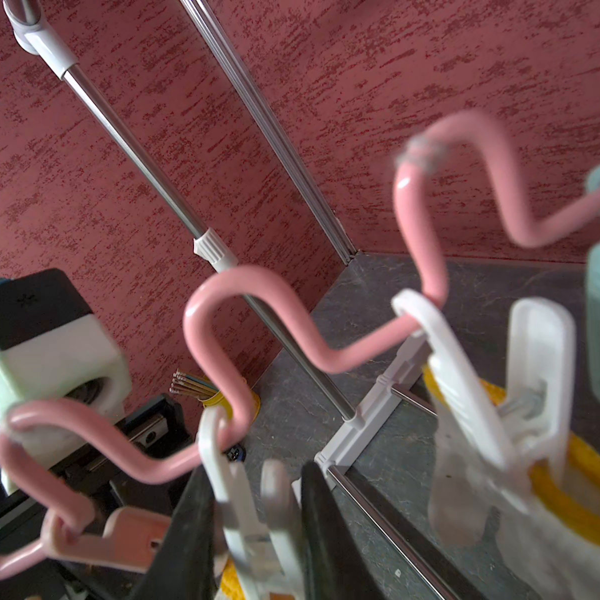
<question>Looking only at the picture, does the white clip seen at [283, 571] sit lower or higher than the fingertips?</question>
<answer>lower</answer>
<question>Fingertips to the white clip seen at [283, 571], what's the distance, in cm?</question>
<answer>approx 1.9 centimeters</answer>
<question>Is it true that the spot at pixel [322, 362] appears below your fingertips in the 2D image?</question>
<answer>no</answer>
